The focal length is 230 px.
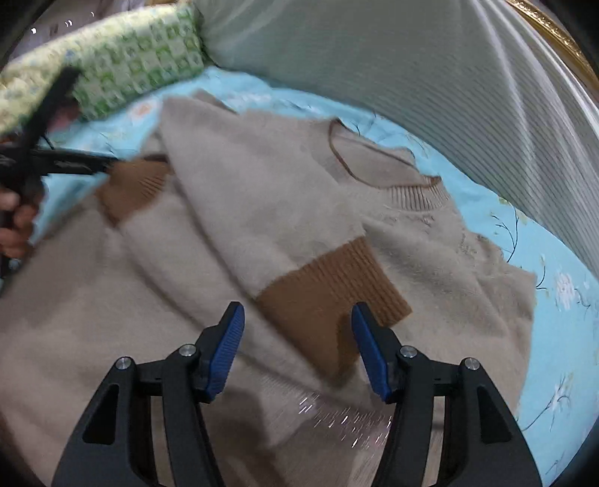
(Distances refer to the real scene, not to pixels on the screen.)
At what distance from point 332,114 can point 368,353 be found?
309 millimetres

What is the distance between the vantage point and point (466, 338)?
136 mm

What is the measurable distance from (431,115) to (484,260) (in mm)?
212

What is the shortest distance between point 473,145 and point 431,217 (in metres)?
0.174

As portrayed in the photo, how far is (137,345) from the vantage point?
128 millimetres

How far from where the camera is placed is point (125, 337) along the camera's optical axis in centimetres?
12.9

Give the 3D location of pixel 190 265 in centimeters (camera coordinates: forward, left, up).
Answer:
(16.4, 8.0, -1.3)

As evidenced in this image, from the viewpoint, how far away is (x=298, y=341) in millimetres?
134

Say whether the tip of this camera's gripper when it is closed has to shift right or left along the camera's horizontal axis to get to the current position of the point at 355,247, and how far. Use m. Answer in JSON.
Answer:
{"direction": "right", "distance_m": 0.041}

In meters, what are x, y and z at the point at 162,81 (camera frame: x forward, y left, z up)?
(0.353, 0.300, 0.378)

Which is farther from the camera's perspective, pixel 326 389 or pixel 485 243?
pixel 485 243

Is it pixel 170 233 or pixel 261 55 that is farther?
pixel 261 55

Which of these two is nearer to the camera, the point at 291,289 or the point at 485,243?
the point at 291,289

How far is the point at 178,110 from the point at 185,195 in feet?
0.484

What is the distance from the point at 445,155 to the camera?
0.880 ft

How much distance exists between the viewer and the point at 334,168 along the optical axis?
0.228m

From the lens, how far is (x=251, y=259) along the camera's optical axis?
157 mm

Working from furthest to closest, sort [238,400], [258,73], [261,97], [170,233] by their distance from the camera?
[258,73] > [261,97] > [170,233] > [238,400]

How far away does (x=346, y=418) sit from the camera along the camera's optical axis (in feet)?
0.379

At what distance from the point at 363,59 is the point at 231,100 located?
0.695 ft

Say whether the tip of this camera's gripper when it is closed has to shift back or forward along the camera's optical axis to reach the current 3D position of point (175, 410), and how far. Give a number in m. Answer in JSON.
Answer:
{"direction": "back", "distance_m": 0.080}

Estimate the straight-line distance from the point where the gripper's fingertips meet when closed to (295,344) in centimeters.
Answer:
2.2

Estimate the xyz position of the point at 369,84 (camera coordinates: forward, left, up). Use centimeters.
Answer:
(27.1, -11.1, 24.6)

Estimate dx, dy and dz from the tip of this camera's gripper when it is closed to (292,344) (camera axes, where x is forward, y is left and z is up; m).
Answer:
(0.007, 0.003, -0.023)

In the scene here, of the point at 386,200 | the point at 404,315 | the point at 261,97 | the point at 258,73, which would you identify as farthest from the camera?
the point at 258,73

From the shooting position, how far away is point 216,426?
107 millimetres

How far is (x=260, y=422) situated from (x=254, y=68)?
0.526 metres
